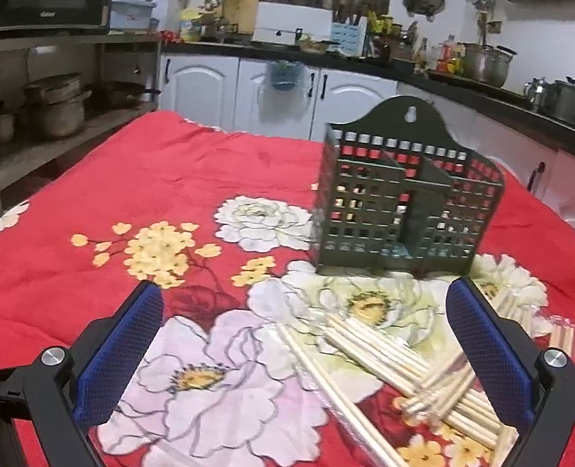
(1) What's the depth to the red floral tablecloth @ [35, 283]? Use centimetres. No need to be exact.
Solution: Roughly 23 centimetres from the viewpoint.
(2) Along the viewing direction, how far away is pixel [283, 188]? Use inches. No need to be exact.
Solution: 18 inches from the camera.
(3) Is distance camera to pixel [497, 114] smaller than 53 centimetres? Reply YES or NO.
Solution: NO
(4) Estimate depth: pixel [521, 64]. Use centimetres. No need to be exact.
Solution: Looks like 126 centimetres.
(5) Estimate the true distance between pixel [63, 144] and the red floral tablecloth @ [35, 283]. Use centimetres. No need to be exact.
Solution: approx 93 centimetres
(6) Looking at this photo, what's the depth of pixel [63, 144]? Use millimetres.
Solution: The depth is 932 millimetres.
